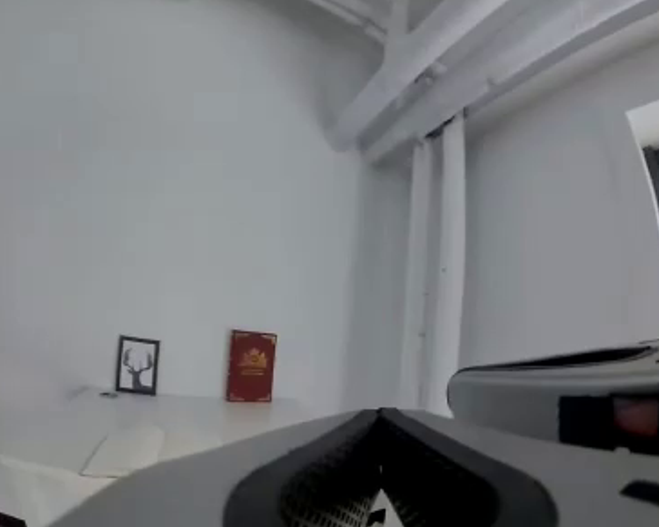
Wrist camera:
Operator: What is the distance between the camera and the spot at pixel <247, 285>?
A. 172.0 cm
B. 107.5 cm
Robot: B
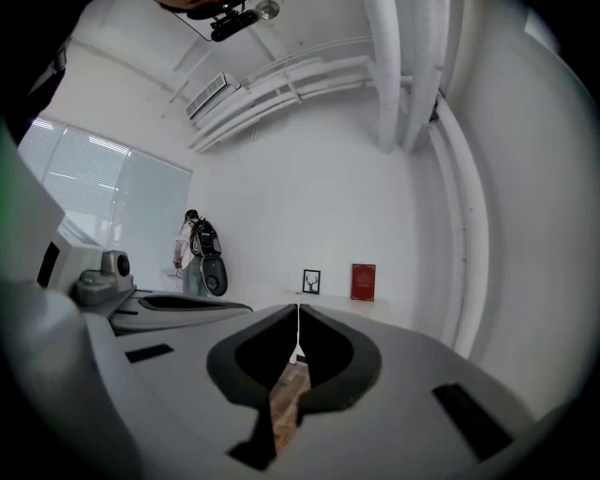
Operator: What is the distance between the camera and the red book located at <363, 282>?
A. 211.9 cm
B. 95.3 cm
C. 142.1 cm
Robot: B
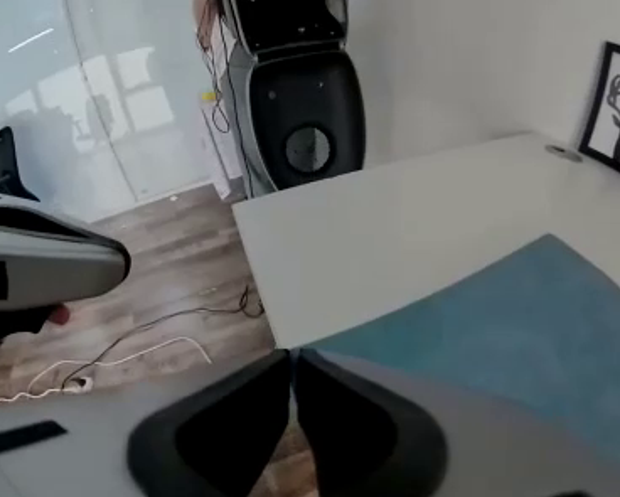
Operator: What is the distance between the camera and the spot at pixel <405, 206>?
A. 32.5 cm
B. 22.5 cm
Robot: B
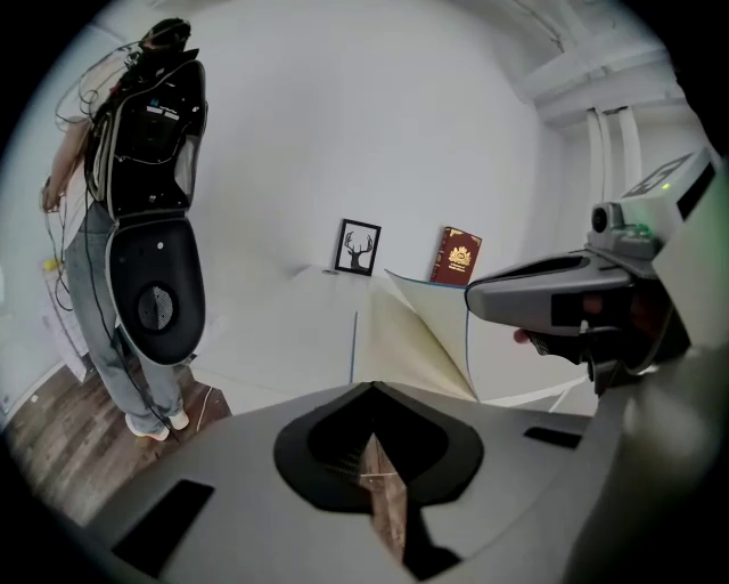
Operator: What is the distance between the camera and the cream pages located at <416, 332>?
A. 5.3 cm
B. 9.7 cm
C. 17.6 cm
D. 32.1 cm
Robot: D
